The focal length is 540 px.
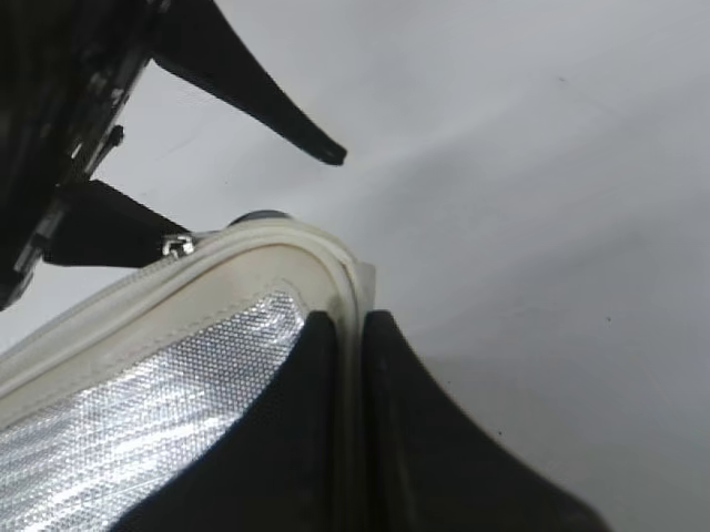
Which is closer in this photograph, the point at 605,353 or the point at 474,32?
the point at 605,353

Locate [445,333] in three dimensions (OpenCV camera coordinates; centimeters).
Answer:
(3.6, 3.6, 22.3)

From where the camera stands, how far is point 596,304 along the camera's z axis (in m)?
0.21

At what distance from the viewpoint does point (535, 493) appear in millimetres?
60

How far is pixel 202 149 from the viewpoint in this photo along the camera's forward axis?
0.31 m

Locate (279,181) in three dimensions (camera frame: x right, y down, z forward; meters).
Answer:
(-0.041, -0.034, 0.285)

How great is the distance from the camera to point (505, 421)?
7.96 inches

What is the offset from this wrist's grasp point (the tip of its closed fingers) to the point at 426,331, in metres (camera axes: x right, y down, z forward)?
(0.030, 0.010, 0.105)

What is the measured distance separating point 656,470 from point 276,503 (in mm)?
169

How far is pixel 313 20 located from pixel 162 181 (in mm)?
130

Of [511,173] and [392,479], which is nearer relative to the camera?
[392,479]

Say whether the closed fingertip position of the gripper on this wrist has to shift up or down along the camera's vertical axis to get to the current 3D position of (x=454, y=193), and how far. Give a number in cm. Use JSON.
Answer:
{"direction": "up", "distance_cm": 4.9}

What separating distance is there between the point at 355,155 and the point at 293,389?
0.656ft

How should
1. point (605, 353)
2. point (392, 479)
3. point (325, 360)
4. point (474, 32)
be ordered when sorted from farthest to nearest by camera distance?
point (474, 32) > point (605, 353) > point (325, 360) > point (392, 479)

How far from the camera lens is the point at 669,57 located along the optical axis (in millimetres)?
237

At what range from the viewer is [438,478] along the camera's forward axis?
0.06 metres

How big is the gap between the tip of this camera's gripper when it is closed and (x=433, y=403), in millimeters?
41

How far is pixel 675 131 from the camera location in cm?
22.3

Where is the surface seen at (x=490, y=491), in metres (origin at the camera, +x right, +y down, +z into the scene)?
(0.015, 0.027, 0.061)

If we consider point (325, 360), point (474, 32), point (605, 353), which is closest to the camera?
point (325, 360)

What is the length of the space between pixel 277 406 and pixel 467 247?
16.5cm

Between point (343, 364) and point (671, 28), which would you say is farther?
point (671, 28)

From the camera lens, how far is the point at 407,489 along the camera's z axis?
6.2cm

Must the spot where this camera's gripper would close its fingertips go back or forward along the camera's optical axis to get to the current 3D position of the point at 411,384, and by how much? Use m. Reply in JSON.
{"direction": "back", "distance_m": 0.033}

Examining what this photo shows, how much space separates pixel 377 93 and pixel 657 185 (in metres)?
0.14

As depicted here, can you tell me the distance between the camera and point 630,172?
0.732 ft

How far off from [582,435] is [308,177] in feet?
0.56
